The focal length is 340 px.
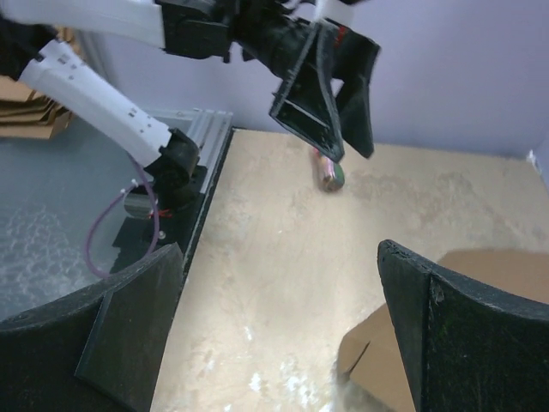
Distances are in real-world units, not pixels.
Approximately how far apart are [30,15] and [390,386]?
573 millimetres

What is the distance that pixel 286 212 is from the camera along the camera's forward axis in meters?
0.658

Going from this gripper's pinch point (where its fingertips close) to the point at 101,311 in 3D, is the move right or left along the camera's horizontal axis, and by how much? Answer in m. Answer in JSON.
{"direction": "left", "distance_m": 0.044}

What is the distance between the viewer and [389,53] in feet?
2.194

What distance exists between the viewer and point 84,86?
0.448 m

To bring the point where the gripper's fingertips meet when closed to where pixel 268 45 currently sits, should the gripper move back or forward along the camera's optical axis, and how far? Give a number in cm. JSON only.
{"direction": "forward", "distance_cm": 21.2}

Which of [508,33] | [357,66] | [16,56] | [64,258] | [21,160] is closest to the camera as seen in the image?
[357,66]

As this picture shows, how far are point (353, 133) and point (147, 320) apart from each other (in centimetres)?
32.2

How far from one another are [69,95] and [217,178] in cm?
31.6

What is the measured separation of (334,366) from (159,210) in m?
0.401

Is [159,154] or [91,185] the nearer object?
[159,154]

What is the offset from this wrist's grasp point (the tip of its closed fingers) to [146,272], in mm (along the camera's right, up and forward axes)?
(-43, -5, -38)

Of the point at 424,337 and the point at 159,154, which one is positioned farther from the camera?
the point at 159,154

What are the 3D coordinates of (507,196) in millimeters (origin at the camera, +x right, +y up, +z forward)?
(481, 31, 704)

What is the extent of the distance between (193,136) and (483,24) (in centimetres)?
62.4

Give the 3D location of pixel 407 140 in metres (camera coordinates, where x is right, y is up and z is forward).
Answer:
(0.311, 0.171, 0.819)

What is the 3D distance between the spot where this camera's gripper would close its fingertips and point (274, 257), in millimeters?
449

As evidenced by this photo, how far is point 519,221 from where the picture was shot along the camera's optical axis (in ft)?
2.169

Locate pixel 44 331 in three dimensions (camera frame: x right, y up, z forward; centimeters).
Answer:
(-4.5, -2.3, 6.4)

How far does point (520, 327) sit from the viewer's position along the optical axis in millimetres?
61

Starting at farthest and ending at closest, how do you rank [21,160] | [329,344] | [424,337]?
[21,160] > [329,344] > [424,337]

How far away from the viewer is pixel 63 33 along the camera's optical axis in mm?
667

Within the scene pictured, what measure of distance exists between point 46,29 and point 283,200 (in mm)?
448

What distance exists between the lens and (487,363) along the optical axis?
7.1 centimetres

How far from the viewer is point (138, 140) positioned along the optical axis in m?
0.502

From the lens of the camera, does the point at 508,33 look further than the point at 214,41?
Yes

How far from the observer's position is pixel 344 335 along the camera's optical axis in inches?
20.16
